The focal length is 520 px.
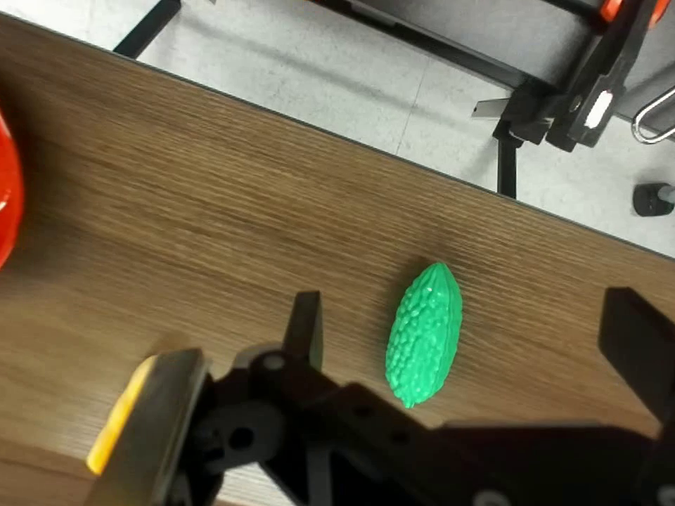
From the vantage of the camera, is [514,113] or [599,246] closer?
[599,246]

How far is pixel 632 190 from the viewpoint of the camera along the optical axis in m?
1.05

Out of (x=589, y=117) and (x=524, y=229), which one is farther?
(x=524, y=229)

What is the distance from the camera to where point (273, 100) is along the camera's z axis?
1014 mm

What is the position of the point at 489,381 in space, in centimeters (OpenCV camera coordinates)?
(11.0, 9.3, 36.5)

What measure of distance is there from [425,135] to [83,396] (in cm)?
80.5

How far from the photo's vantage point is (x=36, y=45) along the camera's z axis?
0.32 metres

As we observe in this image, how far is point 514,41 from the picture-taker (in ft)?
1.01

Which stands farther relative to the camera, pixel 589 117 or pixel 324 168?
pixel 324 168

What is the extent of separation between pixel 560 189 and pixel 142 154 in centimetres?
94.1

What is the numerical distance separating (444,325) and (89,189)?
0.789 feet

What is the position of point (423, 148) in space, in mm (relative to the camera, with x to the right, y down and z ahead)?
(174, -210, 1029)

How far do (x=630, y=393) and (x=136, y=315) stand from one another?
0.36 m

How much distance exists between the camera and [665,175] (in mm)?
1041

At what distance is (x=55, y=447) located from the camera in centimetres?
39.7

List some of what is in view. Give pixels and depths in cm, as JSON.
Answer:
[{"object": "toy", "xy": [425, 336], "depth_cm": 32.3}]

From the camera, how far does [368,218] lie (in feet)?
1.10

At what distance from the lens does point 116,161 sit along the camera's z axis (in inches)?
13.14
